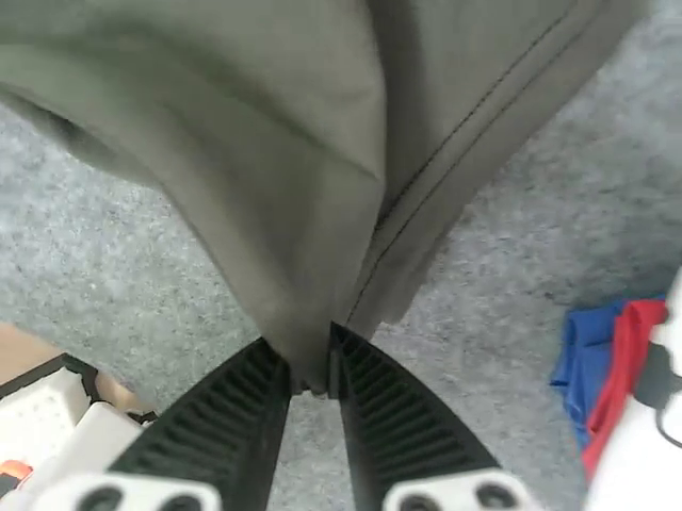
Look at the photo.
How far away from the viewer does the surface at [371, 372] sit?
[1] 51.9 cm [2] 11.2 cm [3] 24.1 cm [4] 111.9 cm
2
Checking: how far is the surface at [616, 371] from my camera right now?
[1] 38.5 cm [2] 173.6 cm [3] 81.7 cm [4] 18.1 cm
4
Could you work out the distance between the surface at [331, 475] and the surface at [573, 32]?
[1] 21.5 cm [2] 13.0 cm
1
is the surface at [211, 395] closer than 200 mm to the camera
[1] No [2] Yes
2
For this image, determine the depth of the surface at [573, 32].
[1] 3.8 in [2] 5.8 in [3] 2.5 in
2
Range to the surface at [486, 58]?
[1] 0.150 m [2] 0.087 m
1
